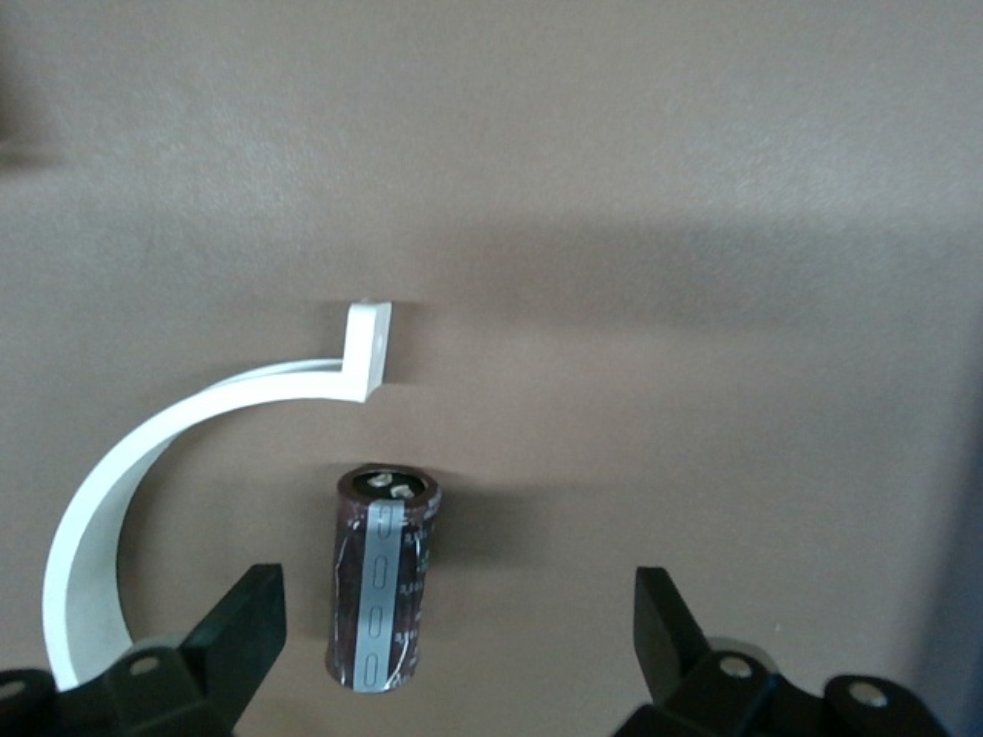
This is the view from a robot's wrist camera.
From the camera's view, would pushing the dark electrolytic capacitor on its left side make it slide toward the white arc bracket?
no
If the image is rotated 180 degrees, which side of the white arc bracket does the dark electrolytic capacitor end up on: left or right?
left
